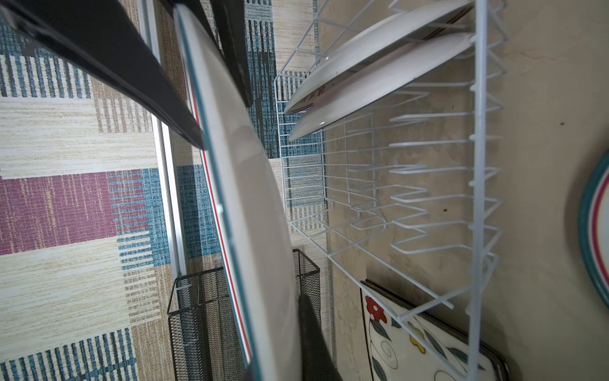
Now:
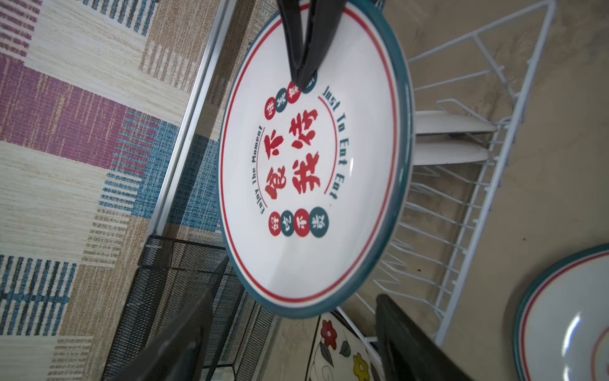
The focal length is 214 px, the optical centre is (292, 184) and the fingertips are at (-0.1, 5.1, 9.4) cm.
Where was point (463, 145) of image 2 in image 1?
[439, 42]
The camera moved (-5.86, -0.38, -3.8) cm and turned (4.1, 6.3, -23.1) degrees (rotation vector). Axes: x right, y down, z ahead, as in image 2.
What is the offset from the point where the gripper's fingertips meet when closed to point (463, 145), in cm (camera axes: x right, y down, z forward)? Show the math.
In image 1: (439, 42)
Lens distortion: small, but non-square pixels can throw off triangulation
Depth by eye ~ 20.5 cm
Right of the camera ~ 16.6 cm
Down from the camera ~ -3.5 cm
From the fingertips = (right, down, depth) - fingertips = (16.6, -3.5, 20.5) - (-0.1, 5.1, 9.4) = (16.7, -8.6, 11.1) cm
Between the fingers? no
